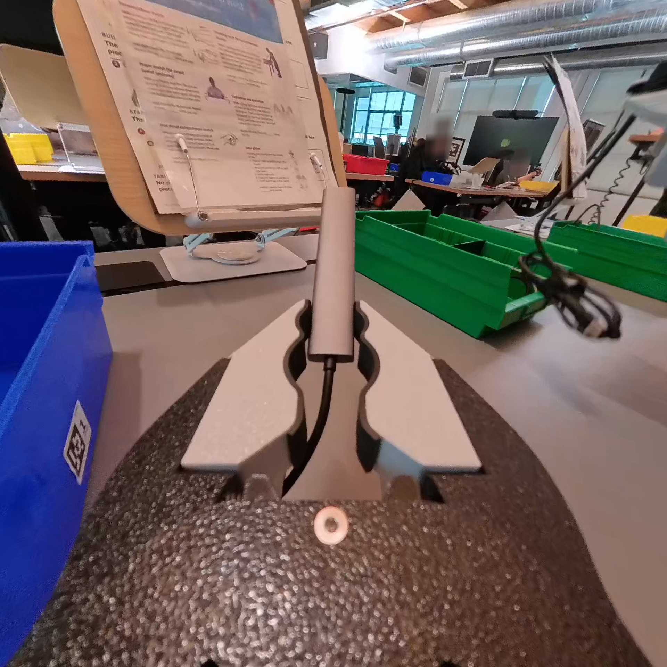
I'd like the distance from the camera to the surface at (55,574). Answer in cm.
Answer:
12.1 centimeters
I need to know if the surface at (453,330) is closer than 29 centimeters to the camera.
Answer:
no
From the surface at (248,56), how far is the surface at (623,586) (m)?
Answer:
0.619 meters
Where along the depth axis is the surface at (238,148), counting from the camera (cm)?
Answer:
36.5 centimeters
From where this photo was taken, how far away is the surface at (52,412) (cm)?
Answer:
13.2 centimeters
